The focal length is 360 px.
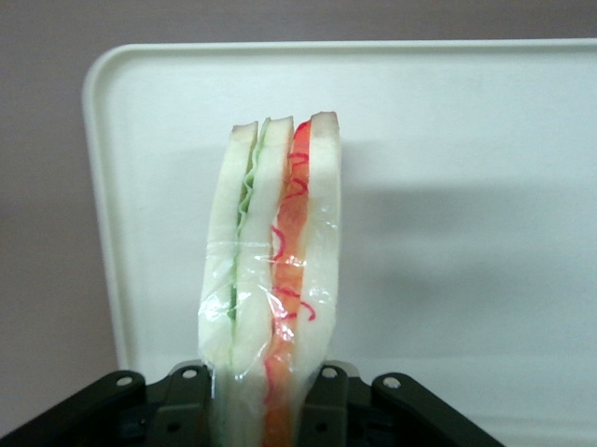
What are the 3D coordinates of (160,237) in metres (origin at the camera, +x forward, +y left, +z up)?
(0.245, 0.095, -0.006)

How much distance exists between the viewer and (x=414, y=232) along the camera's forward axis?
23.1 centimetres

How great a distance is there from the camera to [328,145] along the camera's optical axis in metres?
0.13

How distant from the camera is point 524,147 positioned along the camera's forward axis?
8.38 inches

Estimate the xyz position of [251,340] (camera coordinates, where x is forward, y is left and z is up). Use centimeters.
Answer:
(10.6, 1.5, -3.3)

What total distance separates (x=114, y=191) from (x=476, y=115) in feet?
0.76

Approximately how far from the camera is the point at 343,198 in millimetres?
229

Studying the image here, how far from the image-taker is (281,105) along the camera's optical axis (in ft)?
0.71

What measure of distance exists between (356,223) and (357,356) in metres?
0.10

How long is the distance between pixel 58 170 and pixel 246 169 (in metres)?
0.18

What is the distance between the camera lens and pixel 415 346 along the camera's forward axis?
0.25 m

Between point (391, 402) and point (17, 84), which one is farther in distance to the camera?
point (17, 84)

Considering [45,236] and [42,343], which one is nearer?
[45,236]

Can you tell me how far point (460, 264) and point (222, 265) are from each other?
17.4 centimetres

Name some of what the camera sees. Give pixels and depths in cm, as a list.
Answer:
- cream tray (449, 140): 21.5 cm
- wrapped wedge (272, 269): 11.6 cm

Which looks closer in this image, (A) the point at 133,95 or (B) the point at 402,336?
(A) the point at 133,95

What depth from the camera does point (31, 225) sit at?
0.830ft

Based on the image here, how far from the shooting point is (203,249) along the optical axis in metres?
0.24
